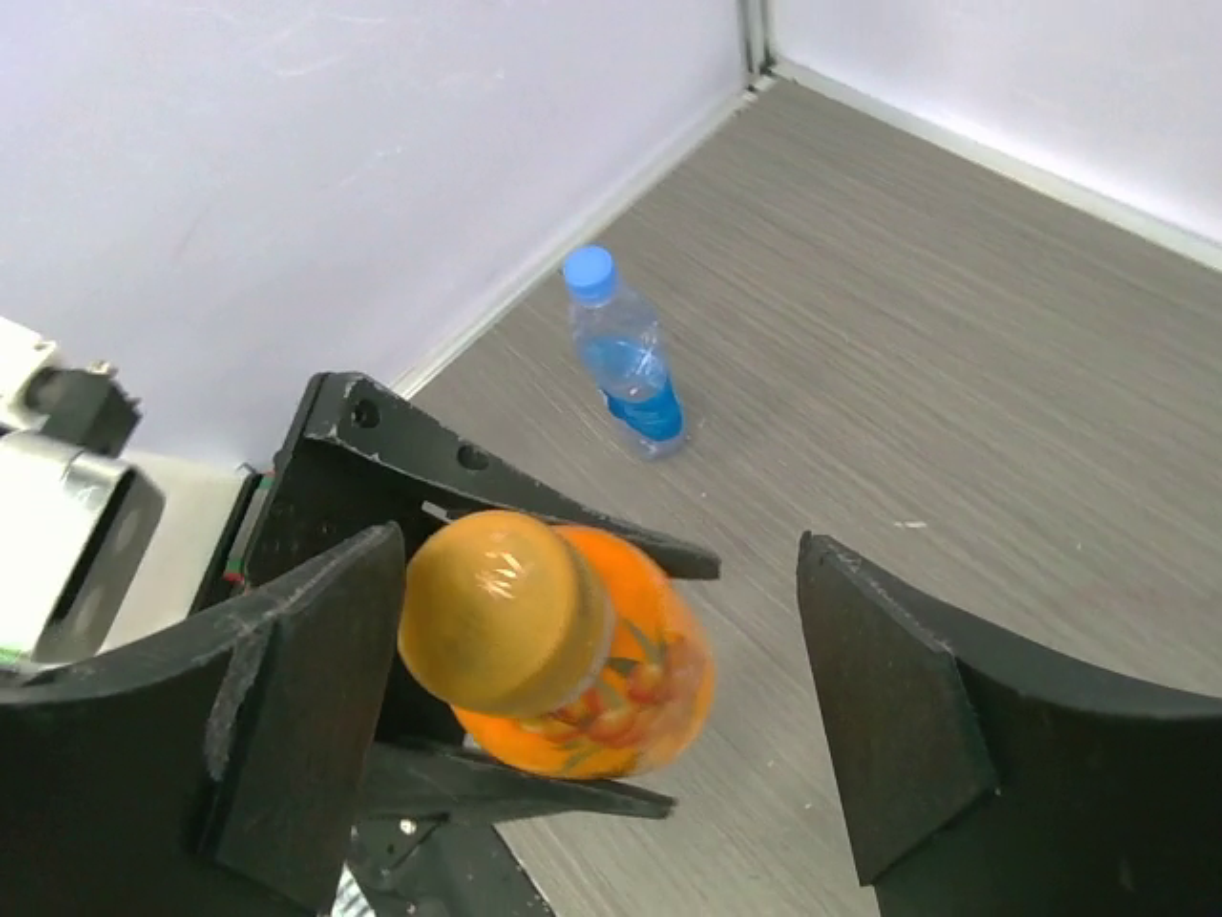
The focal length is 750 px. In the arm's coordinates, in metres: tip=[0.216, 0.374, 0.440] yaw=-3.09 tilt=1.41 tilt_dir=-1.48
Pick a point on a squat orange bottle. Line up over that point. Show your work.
Squat orange bottle: at (562, 648)
Where the gripper would land: (627, 588)
Gap right in the picture ~ -0.006 m
Gap up in the picture ~ -0.021 m
Picture right, in the arm's axes = (cos(yaw), sin(yaw)) = (cos(-3.09), sin(-3.09)) = (-0.999, -0.052)
Picture up, in the arm's axes = (-sin(yaw), cos(yaw)) = (0.052, -0.999)
Move = gap right * picture right + gap up * picture up = -0.006 * (-0.999, -0.052) + (-0.021) * (0.052, -0.999) = (0.005, 0.021) m
New position = tip + move = (0.216, 0.374) + (0.005, 0.021) = (0.221, 0.395) m
Length of the move = sqrt(0.005**2 + 0.021**2) = 0.022 m
Already lined up (within 0.02 m)? 0.022 >= 0.02, so no
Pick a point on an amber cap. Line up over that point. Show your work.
Amber cap: at (503, 629)
Where the gripper would land: (627, 588)
Gap right in the picture ~ -0.016 m
Gap up in the picture ~ -0.018 m
Picture right, in the arm's axes = (cos(yaw), sin(yaw)) = (cos(-3.09), sin(-3.09)) = (-0.999, -0.052)
Picture up, in the arm's axes = (-sin(yaw), cos(yaw)) = (0.052, -0.999)
Move = gap right * picture right + gap up * picture up = -0.016 * (-0.999, -0.052) + (-0.018) * (0.052, -0.999) = (0.015, 0.019) m
New position = tip + move = (0.216, 0.374) + (0.015, 0.019) = (0.231, 0.393) m
Length of the move = sqrt(0.015**2 + 0.019**2) = 0.024 m
Already lined up (within 0.02 m)? 0.024 >= 0.02, so no
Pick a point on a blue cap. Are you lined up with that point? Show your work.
Blue cap: at (592, 276)
Where the gripper would land: (627, 588)
Gap right in the picture ~ -0.060 m
Gap up in the picture ~ 0.266 m
Picture right, in the arm's axes = (cos(yaw), sin(yaw)) = (cos(-3.09), sin(-3.09)) = (-0.999, -0.052)
Picture up, in the arm's axes = (-sin(yaw), cos(yaw)) = (0.052, -0.999)
Move = gap right * picture right + gap up * picture up = -0.060 * (-0.999, -0.052) + 0.266 * (0.052, -0.999) = (0.074, -0.263) m
New position = tip + move = (0.216, 0.374) + (0.074, -0.263) = (0.290, 0.111) m
Length of the move = sqrt(0.074**2 + (-0.263)**2) = 0.273 m
Lined up (within 0.02 m)? 0.273 >= 0.02, so no
